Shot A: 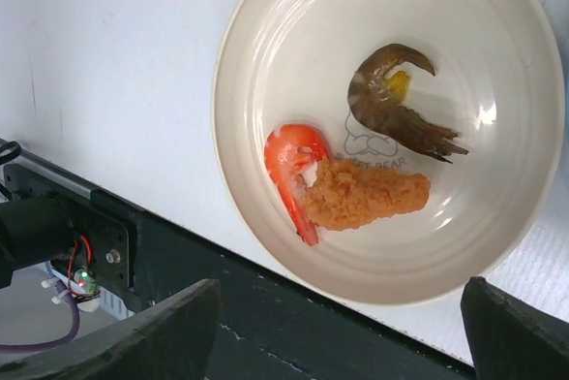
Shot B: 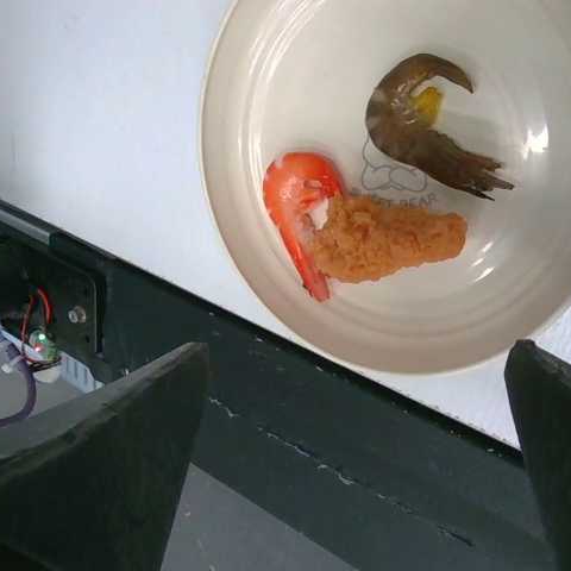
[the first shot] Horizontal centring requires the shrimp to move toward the left.
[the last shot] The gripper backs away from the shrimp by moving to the left.
